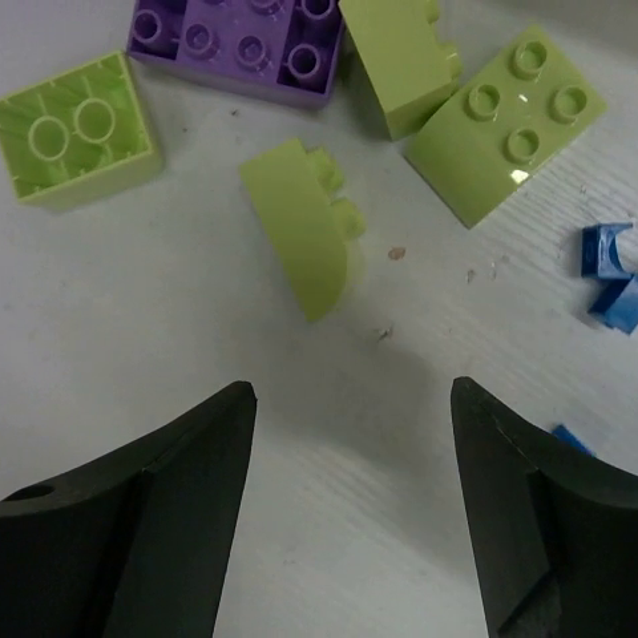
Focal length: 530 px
If the purple brick near column 266, row 49 were picked up and set down at the hollow lime-green brick near column 73, row 133, it would have traveled across the image to the left.
Looking at the lime brick near column 414, row 72 and the lime-green sloped brick near column 313, row 229, the one lying closer to the gripper's fingertips is the lime-green sloped brick.
Toward the lime-green sloped brick near column 313, row 229, the hollow lime-green brick near column 73, row 133 must move in the image in this vertical direction: down.
